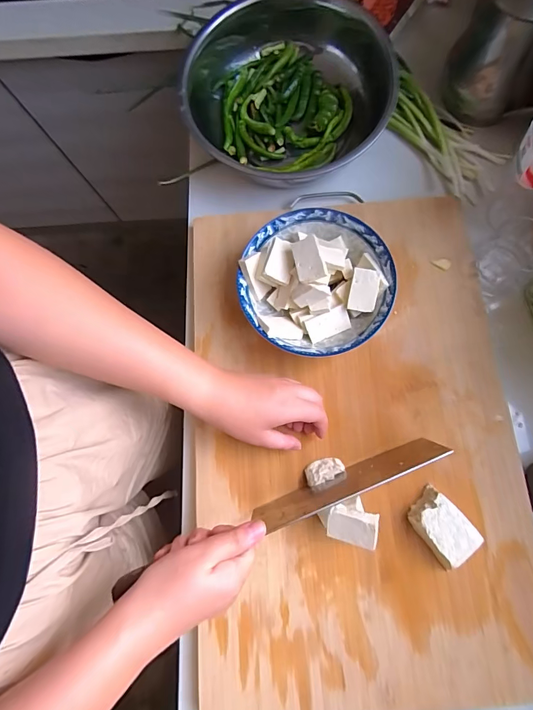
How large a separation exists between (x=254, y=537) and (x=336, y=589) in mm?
146

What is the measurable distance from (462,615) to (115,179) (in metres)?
1.120

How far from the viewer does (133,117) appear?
2.649 ft

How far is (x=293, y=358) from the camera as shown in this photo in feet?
1.569

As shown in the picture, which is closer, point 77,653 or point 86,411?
point 77,653

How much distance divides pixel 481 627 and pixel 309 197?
0.535 meters

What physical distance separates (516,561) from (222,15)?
73.8cm

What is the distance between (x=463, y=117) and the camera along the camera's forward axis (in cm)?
51.5

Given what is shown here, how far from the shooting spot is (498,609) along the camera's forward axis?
40.4 centimetres

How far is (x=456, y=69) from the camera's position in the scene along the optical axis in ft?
1.620

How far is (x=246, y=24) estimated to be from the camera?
557 mm

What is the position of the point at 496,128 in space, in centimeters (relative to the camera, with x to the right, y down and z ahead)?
(32.8, -32.3, 50.0)

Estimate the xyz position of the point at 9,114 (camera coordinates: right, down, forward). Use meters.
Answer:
(-0.531, -0.505, 0.807)

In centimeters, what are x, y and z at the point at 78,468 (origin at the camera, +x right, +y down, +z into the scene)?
(-15.6, 9.2, 35.1)

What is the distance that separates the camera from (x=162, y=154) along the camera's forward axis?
92.8cm

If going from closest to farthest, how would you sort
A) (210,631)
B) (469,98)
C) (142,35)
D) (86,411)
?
(86,411)
(210,631)
(469,98)
(142,35)

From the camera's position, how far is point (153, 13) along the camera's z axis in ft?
1.999

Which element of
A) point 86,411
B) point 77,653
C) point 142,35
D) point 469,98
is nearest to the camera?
point 77,653

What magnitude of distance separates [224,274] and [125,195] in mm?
755

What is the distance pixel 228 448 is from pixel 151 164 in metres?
0.814

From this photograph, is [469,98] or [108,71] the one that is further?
[108,71]

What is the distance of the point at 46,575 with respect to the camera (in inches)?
12.30

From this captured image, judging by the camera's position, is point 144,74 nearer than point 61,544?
No
